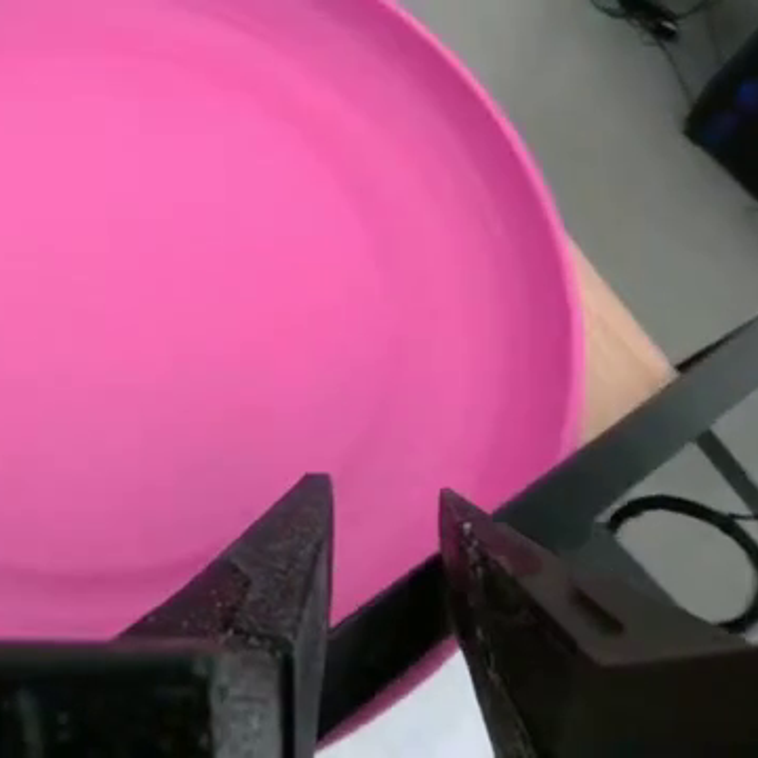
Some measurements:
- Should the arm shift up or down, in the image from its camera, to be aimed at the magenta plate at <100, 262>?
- up
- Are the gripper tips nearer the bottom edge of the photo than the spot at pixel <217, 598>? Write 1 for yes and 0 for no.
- 0
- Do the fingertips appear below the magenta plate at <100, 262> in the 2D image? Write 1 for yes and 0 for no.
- 1
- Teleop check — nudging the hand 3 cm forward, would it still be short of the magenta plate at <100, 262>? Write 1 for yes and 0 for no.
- 1
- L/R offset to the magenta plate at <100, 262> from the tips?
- left by 6.7 cm
